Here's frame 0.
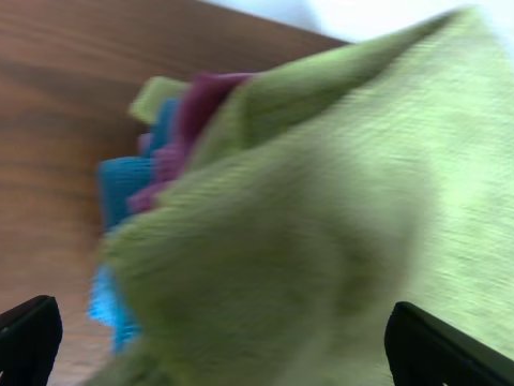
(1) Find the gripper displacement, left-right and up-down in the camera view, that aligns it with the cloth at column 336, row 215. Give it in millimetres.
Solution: Right by 35 mm, up by 21 mm
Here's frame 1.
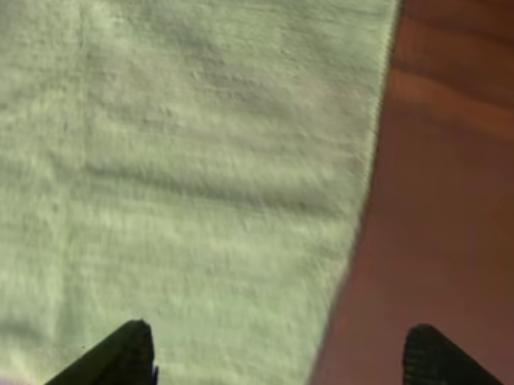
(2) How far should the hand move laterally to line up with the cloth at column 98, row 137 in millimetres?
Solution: Left by 95 mm
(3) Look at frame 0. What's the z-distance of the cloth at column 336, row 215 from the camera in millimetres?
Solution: 104 mm
